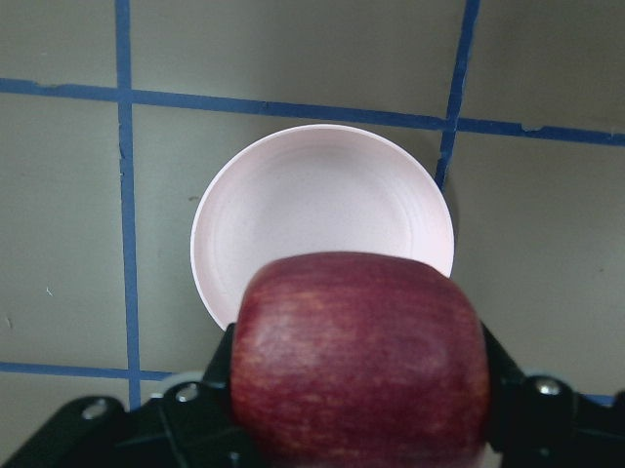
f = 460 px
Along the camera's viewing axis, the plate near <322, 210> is 14in out.
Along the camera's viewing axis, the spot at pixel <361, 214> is 14in out.
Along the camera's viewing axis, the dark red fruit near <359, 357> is 4in out.
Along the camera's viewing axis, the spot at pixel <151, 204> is 14in out.
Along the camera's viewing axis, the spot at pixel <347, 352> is 4in out.
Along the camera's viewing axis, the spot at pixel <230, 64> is 13in out.
